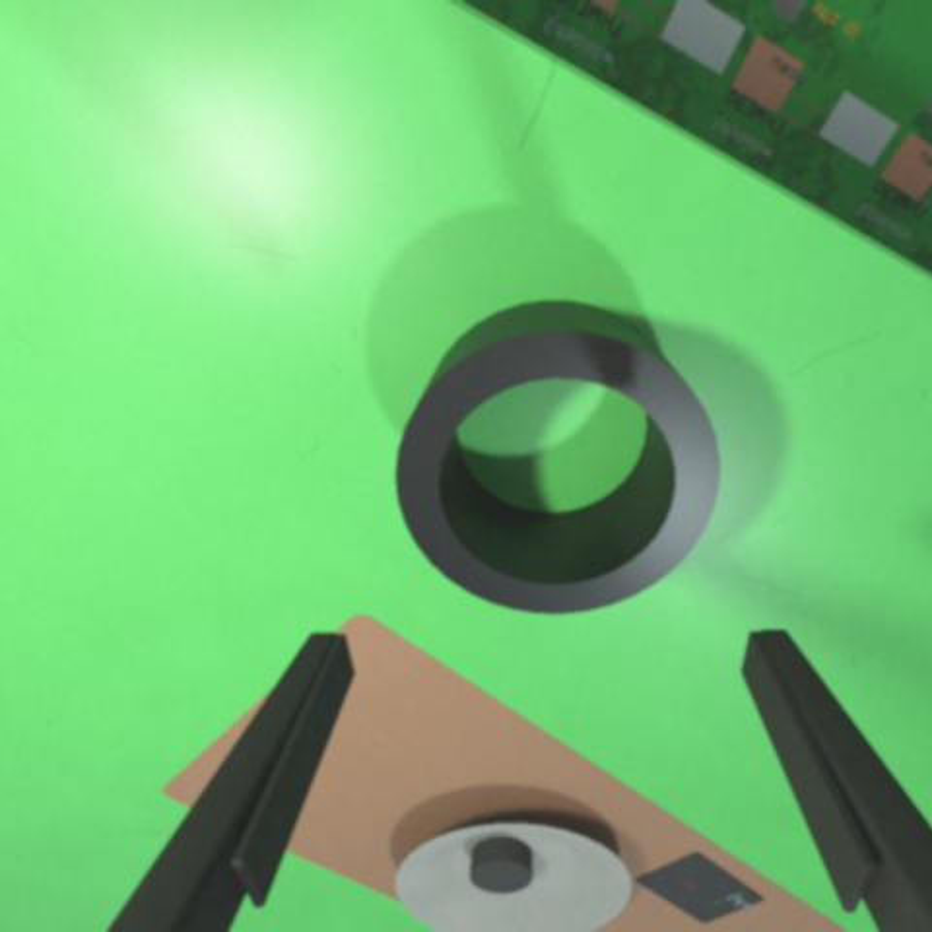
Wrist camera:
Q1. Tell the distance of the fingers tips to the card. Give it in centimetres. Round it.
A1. 39 centimeters.

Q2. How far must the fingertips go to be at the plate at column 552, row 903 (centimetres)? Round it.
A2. 37 centimeters.

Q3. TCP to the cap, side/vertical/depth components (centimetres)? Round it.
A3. 2 centimeters left, 28 centimeters down and 10 centimeters forward.

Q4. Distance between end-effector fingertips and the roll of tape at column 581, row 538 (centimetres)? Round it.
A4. 10 centimeters.

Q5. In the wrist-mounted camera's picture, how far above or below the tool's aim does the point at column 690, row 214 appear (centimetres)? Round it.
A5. 8 centimeters up.

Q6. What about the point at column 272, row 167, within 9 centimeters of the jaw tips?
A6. No.

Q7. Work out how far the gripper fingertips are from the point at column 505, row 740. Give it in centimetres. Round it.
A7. 22 centimeters.

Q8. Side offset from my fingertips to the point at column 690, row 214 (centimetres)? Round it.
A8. 5 centimeters right.

